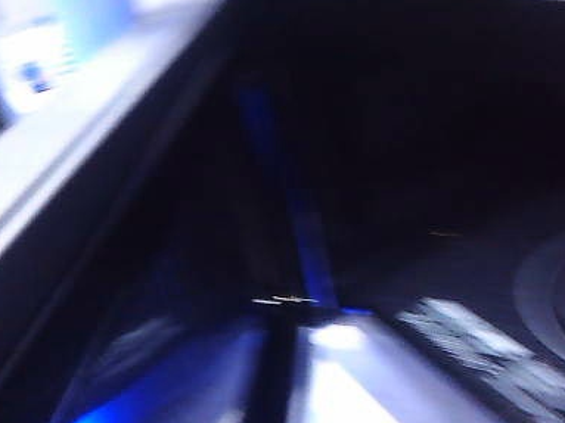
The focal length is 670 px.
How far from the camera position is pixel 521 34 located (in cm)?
21.3

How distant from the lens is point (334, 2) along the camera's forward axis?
290 mm

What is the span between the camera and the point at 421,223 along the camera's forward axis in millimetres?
480

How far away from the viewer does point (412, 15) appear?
0.251 metres

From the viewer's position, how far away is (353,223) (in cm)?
45.9

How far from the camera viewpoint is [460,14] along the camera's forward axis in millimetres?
230

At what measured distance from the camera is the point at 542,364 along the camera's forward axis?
0.359 metres
